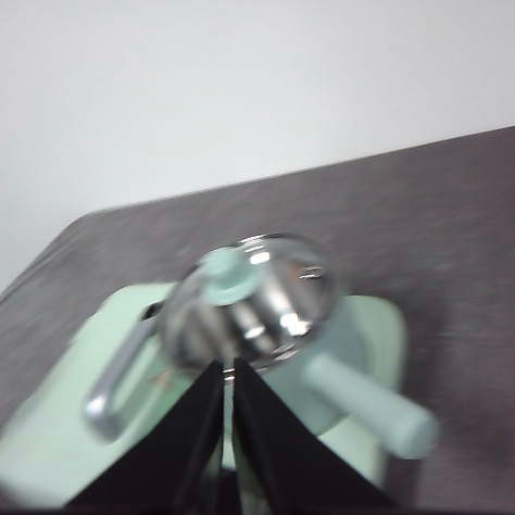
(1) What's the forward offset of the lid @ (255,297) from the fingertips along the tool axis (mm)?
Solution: 236 mm.
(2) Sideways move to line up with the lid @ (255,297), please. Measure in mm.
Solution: Right 23 mm.
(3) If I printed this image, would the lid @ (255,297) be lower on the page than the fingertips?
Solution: No.
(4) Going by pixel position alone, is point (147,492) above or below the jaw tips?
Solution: Below.
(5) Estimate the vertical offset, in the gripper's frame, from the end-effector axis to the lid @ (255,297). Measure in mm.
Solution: Down 91 mm.
